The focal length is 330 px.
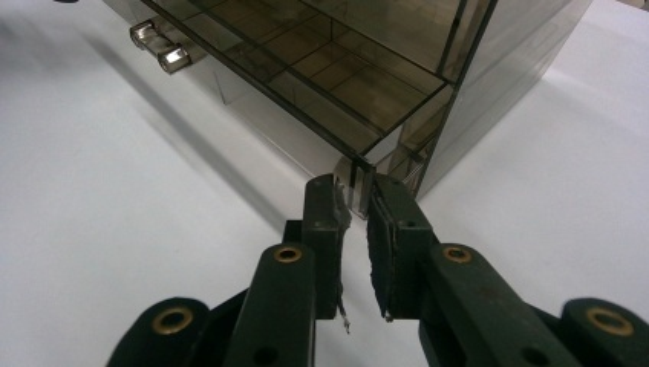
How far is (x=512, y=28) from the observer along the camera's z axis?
9.7 centimetres

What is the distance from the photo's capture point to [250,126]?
0.188 m

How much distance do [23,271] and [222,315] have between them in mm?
142

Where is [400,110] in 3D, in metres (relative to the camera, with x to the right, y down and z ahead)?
(0.042, -0.040, 0.182)

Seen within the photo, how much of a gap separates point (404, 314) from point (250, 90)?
3.25 inches

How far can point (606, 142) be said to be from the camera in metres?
0.174

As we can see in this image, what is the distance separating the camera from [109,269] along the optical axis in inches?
5.73

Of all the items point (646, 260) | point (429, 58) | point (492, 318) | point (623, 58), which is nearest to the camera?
point (492, 318)

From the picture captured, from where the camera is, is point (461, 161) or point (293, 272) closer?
point (293, 272)

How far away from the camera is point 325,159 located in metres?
0.094

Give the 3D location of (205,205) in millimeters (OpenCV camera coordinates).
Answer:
(-57, 11, 161)

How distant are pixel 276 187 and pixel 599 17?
26.3cm

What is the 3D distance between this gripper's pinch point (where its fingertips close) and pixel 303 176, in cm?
6.0

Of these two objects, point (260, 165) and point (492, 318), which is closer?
point (492, 318)

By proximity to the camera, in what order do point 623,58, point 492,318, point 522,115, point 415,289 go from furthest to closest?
1. point 623,58
2. point 522,115
3. point 415,289
4. point 492,318

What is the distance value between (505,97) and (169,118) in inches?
7.08

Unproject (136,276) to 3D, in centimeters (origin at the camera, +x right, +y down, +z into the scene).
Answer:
(-8.1, 4.0, 14.4)

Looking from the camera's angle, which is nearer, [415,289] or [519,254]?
[415,289]

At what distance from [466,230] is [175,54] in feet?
0.478

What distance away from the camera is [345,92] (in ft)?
0.638

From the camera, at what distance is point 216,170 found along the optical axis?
0.172m

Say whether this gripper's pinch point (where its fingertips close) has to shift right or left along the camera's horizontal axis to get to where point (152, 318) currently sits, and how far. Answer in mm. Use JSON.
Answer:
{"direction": "left", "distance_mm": 38}

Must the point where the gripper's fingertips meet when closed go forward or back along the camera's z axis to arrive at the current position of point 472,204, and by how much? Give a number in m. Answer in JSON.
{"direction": "forward", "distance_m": 0.044}

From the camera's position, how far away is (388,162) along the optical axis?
9.0 centimetres

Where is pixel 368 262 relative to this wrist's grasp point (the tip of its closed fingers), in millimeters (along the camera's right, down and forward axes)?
(10, 28, 31)

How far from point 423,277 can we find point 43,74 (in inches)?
10.59

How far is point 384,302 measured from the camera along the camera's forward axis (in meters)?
0.076
